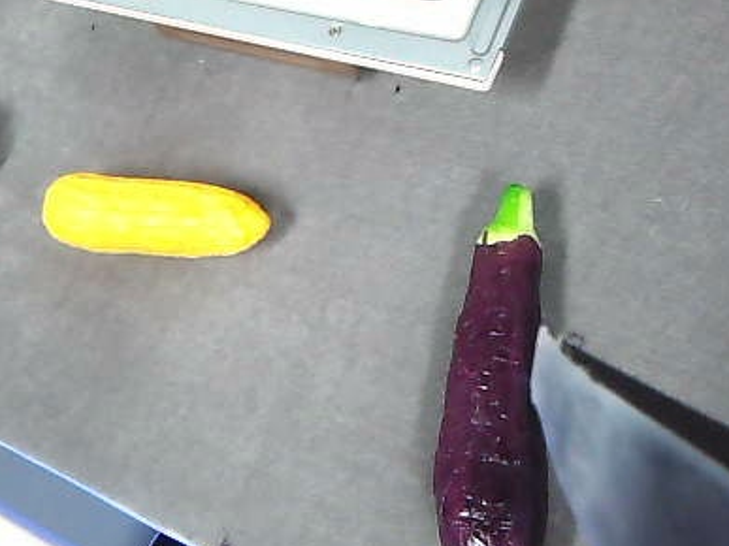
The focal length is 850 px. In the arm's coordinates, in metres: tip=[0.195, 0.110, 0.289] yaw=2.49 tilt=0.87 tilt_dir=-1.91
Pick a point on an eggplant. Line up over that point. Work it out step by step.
Eggplant: at (496, 426)
Where the gripper would land: (454, 509)
Error right in the picture ≈ 0.020 m
Error up in the picture ≈ 0.032 m
Picture right, in the arm's axes = (cos(yaw), sin(yaw)) = (cos(2.49), sin(2.49)) = (-0.795, 0.606)
Picture up, in the arm's axes = (-sin(yaw), cos(yaw)) = (-0.606, -0.795)
Move = error right · picture right + error up · picture up = 0.020 · (-0.795, 0.606) + 0.032 · (-0.606, -0.795) = (-0.035, -0.013) m
New position = tip + move = (0.195, 0.110) + (-0.035, -0.013) = (0.160, 0.097) m
Length of the move = √((-0.035)² + (-0.013)²) = 0.037 m
Already lined up (within 0.02 m)? 0.037 ≥ 0.02, so no
